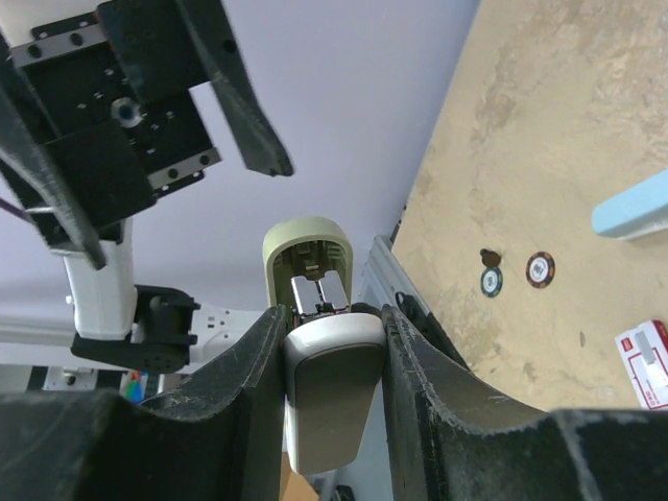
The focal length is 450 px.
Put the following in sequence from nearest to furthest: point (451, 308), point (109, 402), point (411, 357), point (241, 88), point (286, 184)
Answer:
point (109, 402) < point (411, 357) < point (241, 88) < point (451, 308) < point (286, 184)

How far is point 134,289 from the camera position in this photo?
49.3cm

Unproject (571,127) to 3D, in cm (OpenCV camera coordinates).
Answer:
(25.2, -13.0, 47.6)

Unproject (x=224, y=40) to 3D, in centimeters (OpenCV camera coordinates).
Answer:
(-5.6, -10.8, 23.4)

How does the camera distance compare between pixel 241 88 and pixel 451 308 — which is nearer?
pixel 241 88

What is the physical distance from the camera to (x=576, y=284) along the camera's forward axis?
0.441m

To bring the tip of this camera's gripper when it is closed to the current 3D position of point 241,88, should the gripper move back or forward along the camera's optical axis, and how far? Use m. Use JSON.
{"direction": "forward", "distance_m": 0.075}

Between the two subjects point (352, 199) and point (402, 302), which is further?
point (352, 199)

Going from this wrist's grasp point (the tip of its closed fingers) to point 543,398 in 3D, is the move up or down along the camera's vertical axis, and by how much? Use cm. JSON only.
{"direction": "down", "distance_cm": 12.5}

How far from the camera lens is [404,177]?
0.863 m

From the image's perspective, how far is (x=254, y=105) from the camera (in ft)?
0.715

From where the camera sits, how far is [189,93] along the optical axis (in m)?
0.262

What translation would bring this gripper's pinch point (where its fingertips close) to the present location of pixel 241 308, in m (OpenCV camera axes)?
(-0.189, 0.091, 0.784)

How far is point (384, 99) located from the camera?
78.4 cm

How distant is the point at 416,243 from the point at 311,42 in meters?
0.364

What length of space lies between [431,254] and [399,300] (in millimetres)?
97

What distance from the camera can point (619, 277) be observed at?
400mm

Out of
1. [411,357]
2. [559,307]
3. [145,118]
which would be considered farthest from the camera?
[559,307]

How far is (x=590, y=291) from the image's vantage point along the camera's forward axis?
426 mm

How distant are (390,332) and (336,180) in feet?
2.418

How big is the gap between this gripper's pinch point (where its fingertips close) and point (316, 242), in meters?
0.031

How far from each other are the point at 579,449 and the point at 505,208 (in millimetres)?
570

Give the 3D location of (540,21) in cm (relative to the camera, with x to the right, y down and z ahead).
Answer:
(25.0, -27.8, 54.6)

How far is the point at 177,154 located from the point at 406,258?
57.7 centimetres

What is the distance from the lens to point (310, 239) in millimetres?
146

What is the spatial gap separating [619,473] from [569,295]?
47.3 centimetres

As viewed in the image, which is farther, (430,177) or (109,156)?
(430,177)
